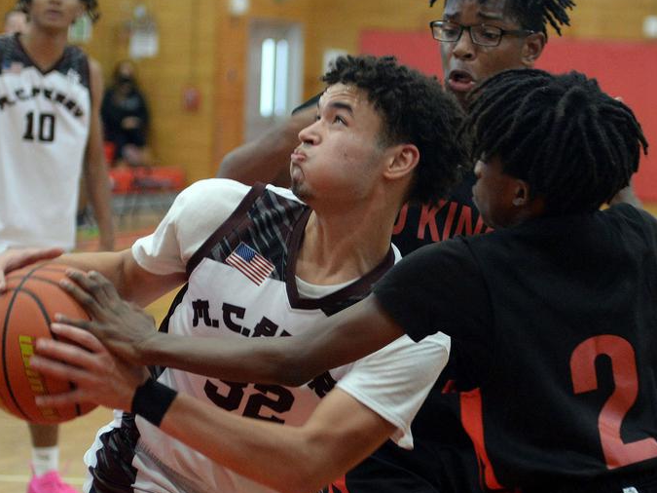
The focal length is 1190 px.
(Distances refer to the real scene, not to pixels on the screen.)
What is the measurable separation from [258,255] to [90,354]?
57 centimetres

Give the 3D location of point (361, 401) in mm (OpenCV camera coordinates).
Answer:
(63, 294, 2248)

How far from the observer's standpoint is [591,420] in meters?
2.19

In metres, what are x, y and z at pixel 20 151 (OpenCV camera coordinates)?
(-1.24, -0.38, 4.81)

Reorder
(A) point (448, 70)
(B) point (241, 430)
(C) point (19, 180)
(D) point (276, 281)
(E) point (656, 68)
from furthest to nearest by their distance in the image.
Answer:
1. (E) point (656, 68)
2. (C) point (19, 180)
3. (A) point (448, 70)
4. (D) point (276, 281)
5. (B) point (241, 430)

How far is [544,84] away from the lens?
2.34 meters

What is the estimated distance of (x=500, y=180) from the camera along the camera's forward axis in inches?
91.3

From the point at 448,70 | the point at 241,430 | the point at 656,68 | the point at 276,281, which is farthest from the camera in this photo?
the point at 656,68

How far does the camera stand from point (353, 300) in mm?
2526

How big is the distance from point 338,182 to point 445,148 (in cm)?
30

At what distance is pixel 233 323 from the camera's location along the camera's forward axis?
8.33 feet

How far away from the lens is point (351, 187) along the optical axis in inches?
99.1

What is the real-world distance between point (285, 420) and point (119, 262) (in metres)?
0.51

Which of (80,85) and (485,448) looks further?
(80,85)

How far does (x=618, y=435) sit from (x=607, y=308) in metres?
0.24

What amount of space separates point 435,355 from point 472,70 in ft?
3.97

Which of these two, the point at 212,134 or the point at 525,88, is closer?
the point at 525,88

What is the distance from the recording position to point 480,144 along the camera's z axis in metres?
2.35

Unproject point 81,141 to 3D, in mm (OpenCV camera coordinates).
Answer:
(-1024, -434, 4930)

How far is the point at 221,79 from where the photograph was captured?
16252 millimetres

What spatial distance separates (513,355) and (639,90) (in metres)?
14.8

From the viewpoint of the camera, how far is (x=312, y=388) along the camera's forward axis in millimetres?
2533

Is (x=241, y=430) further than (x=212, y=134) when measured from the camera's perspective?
No
